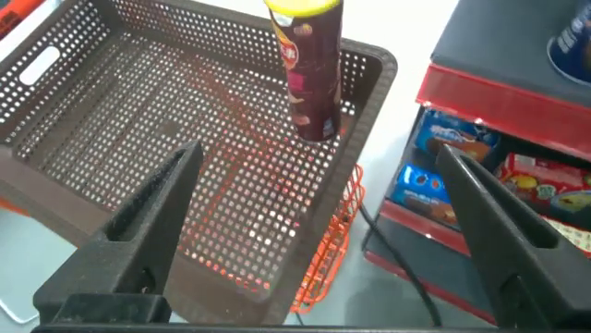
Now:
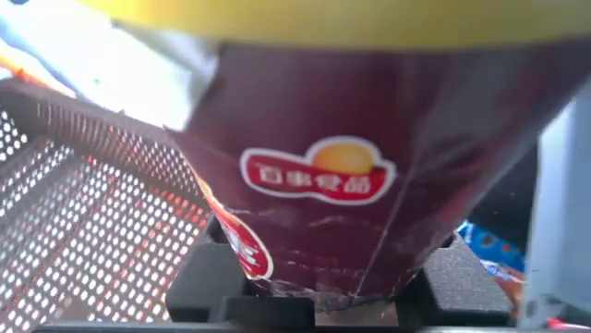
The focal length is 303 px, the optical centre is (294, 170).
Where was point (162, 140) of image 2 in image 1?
[215, 14]
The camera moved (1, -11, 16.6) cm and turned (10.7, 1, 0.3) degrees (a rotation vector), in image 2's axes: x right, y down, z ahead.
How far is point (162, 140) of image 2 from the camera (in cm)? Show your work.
Match in image 1: (215, 14)
Lens distortion: small
With the camera's turn undone = (215, 14) rotated by (-10.7, -1, -0.3) degrees = (215, 80)
Disparity in y = 80 - 140 = -60 px
Pixels from centre = 80 - 170 = -90 px
Depth = (focal length × move down - pixels from centre × move ahead) / disparity = (303 × (-11) - (-90) × 16.6) / (-60) = (-3333 - (-1494)) / (-60) = -1839 / (-60) = 30.6 cm
